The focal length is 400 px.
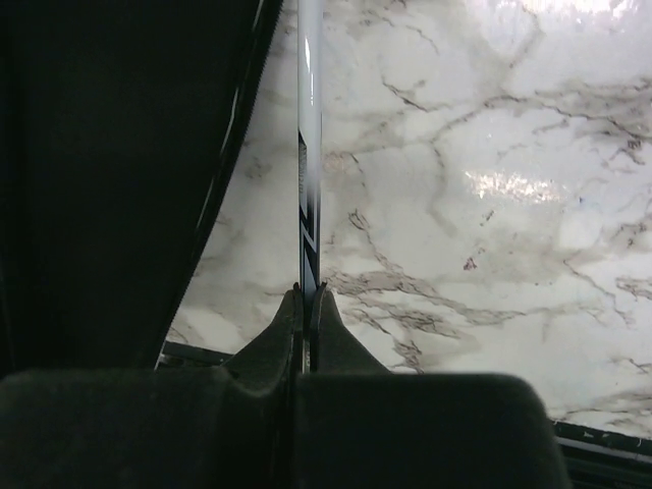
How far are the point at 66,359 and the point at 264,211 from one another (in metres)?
0.169

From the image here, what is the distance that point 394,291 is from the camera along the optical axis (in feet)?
0.803

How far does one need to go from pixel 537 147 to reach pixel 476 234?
54 mm

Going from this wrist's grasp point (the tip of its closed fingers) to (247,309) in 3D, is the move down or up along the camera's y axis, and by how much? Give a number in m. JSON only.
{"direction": "down", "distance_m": 0.022}

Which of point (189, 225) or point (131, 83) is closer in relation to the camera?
point (131, 83)

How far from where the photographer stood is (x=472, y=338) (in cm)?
25.2

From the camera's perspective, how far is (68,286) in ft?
0.806

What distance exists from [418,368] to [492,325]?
58 millimetres

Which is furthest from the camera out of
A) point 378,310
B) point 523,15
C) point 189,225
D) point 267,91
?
point 378,310

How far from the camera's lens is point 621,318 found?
0.230 m

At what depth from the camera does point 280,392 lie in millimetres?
60

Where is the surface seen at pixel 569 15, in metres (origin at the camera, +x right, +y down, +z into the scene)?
(0.102, -0.098, 0.167)

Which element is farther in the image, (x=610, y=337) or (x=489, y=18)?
(x=610, y=337)

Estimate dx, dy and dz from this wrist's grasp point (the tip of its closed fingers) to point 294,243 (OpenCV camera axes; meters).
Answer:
(-0.014, -0.021, 0.090)

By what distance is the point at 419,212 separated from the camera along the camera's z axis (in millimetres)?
218

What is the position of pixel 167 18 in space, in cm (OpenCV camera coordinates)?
(-7.7, -10.8, 18.8)

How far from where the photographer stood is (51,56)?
20.0cm

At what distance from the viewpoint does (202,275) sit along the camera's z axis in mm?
261

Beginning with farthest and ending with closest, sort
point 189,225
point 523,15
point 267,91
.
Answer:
1. point 189,225
2. point 267,91
3. point 523,15

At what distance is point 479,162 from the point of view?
0.659 feet

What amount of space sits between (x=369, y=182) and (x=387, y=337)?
0.106 meters

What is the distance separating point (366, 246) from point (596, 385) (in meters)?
0.177

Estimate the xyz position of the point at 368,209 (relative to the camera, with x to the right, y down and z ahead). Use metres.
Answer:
(0.022, -0.021, 0.222)

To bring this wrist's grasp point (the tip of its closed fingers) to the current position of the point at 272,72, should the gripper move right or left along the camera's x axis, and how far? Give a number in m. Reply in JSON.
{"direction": "left", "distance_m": 0.022}

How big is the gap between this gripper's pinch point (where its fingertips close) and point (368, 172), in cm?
9.0

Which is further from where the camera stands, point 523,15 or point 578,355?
point 578,355

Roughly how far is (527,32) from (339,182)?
0.109 metres
